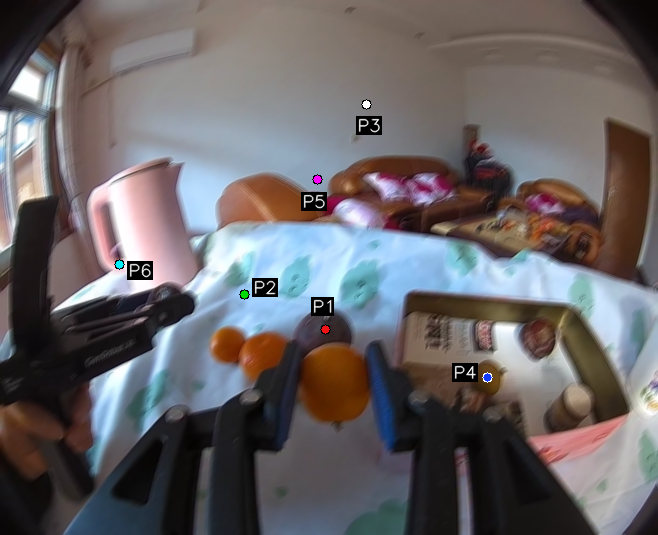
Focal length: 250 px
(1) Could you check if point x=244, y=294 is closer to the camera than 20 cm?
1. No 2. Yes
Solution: 1. No
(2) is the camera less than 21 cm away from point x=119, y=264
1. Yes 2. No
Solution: 2. No
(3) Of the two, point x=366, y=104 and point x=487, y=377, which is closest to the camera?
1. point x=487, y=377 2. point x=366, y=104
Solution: 1. point x=487, y=377
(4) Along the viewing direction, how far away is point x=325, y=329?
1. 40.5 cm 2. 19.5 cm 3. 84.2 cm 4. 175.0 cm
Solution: 2. 19.5 cm
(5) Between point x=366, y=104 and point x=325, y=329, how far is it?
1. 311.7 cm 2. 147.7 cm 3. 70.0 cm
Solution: 1. 311.7 cm
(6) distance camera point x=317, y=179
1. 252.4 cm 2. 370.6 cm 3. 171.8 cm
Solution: 1. 252.4 cm
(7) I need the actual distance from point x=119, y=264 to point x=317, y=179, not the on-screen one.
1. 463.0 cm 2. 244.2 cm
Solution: 2. 244.2 cm
